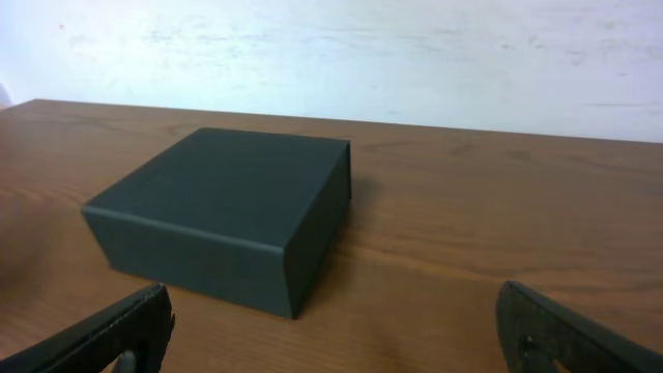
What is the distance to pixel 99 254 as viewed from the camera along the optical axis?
0.362 meters

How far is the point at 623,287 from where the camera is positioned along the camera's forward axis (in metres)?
0.294

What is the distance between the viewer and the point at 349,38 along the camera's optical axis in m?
0.584

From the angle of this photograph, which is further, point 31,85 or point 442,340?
point 31,85

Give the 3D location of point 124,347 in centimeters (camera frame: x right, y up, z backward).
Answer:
(-4.6, -3.6, -7.5)

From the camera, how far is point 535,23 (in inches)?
19.20

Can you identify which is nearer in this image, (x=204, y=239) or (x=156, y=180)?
(x=204, y=239)

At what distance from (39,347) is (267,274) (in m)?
0.202

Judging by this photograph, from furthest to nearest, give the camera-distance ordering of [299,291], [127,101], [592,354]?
[127,101]
[299,291]
[592,354]

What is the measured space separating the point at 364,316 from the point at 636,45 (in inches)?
20.90

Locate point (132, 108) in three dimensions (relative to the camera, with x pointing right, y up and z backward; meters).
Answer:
(-0.451, 0.176, -0.766)

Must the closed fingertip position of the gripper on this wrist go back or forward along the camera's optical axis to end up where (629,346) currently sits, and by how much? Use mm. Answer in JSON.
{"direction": "back", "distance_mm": 35}

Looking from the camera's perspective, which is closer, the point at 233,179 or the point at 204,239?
the point at 204,239

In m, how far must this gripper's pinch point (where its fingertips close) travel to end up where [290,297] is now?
0.184

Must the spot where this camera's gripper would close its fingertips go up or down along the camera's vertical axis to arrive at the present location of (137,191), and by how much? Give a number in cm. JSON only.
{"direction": "up", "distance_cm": 2.9}

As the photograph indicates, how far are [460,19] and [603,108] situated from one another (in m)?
0.258

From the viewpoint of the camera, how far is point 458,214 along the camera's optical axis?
38.9 centimetres

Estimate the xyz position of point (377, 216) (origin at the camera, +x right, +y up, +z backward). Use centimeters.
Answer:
(5.8, -3.7, -39.7)

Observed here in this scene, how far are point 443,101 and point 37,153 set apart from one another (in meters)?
0.719

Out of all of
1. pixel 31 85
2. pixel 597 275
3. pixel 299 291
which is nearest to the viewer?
pixel 299 291

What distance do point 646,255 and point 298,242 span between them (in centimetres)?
33.8

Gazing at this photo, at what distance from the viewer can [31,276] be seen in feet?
1.118

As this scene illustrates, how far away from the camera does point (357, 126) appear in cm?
61.3

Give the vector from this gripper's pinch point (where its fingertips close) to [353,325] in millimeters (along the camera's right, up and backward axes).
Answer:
(21, -82, -183)

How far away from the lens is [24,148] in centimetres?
60.7

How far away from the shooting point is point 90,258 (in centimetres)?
35.8

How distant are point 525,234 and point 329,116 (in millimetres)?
418
